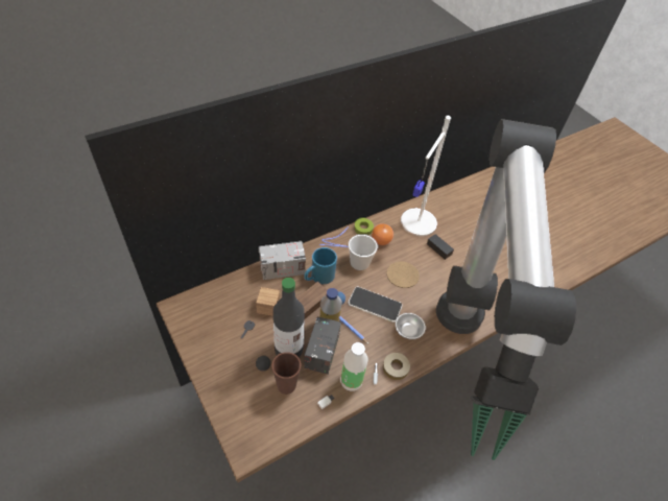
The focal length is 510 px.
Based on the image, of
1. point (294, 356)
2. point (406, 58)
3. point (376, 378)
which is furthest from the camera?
point (406, 58)

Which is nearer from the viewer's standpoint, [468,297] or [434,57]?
[468,297]

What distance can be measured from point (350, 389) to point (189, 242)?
0.709 m

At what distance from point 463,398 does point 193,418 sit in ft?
3.871

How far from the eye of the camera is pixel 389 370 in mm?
1335

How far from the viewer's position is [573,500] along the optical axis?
2041mm

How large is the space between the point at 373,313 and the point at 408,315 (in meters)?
0.100

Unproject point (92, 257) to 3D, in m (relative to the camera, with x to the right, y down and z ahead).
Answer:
(-1.248, 0.035, 2.655)

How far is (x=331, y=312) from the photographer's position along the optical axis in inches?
52.76

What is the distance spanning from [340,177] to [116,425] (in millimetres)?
1376

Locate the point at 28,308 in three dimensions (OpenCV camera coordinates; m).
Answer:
(-1.447, 0.275, 2.439)

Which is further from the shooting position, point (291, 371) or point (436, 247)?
point (436, 247)

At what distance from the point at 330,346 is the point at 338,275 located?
293mm

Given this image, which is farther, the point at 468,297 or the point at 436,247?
the point at 436,247

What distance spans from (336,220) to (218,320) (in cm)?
72.2

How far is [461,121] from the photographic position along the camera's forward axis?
196.0cm

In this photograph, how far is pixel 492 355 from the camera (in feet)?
7.999

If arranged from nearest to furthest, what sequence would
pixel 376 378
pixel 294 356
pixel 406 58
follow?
1. pixel 294 356
2. pixel 376 378
3. pixel 406 58

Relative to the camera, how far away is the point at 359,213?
2.030 meters

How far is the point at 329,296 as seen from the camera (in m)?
1.311

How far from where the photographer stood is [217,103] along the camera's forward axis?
1.334 meters

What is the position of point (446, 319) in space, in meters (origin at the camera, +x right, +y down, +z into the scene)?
(0.313, 0.194, 1.428)

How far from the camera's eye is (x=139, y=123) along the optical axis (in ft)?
4.137
